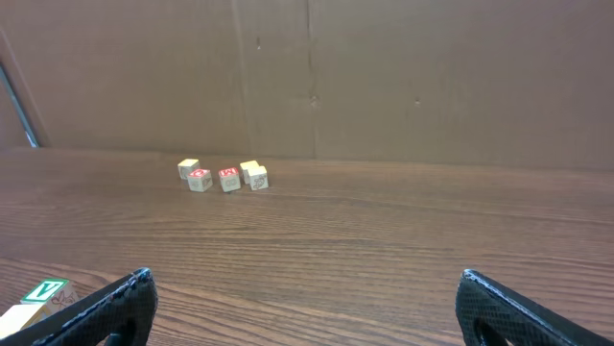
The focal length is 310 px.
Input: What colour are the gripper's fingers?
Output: The gripper's fingers are black.
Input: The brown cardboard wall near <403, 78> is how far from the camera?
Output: Approximately 0.548 meters.
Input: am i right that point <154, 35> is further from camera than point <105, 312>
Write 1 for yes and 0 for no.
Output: 1
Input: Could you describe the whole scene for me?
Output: A dark brown wood-grain surface stretches back to a plain brown wall. A small group of little blocks, some with red tops and some pale, sits toward the back left, and more blocks, one with a green top, are partly visible at the lower left. Two black gripper fingers reach in from the bottom corners.
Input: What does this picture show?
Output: It shows a robot gripper's view of a wood-grain surface with a few small blocks on it, in front of a brown wall.
